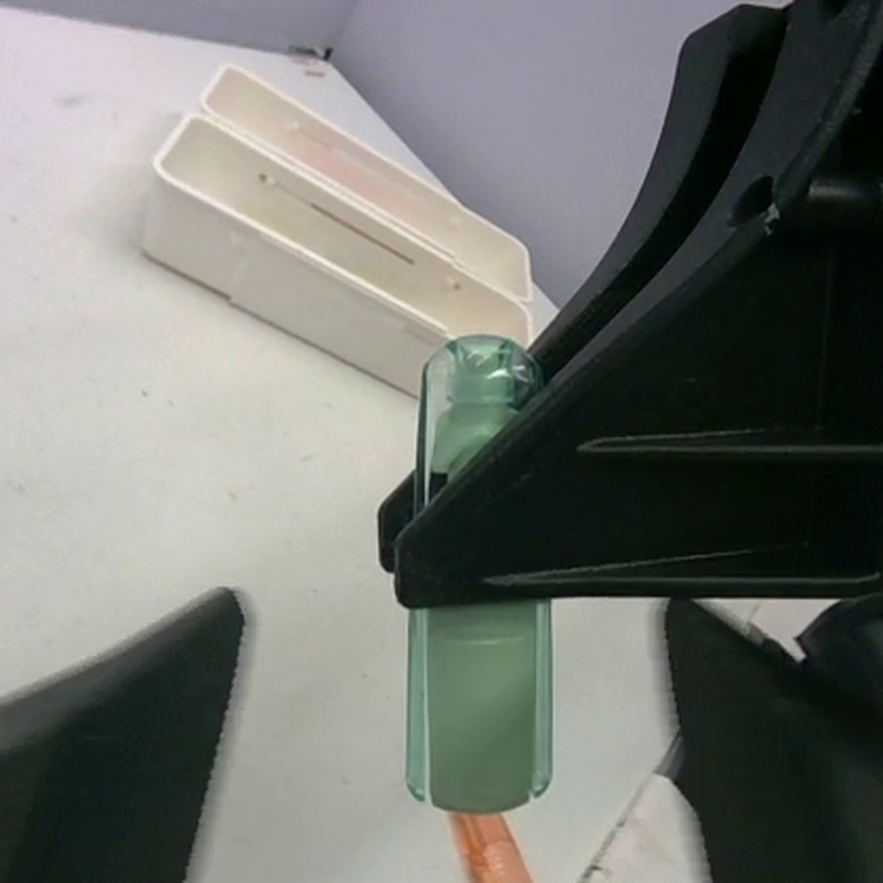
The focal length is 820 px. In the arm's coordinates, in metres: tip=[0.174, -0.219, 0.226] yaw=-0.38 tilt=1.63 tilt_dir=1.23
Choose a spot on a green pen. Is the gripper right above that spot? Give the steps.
Green pen: at (478, 726)
Going straight down, the gripper lands at: (443, 646)
Offset right in the image ≈ 0.008 m
Offset up in the image ≈ -0.013 m
Image right, in the arm's axes = (cos(yaw), sin(yaw)) = (cos(-0.38), sin(-0.38)) = (0.929, -0.371)
Image up, in the arm's axes = (-sin(yaw), cos(yaw)) = (0.371, 0.929)
Move = offset right × image right + offset up × image up = 0.008 × (0.929, -0.371) + (-0.013) × (0.371, 0.929) = (0.003, -0.015) m
Goal = tip + move = (0.174, -0.219) + (0.003, -0.015) = (0.177, -0.234) m
Length of the move = √(0.003² + (-0.015)²) = 0.015 m
Lined up (within 0.02 m)? 0.015 < 0.02, so yes
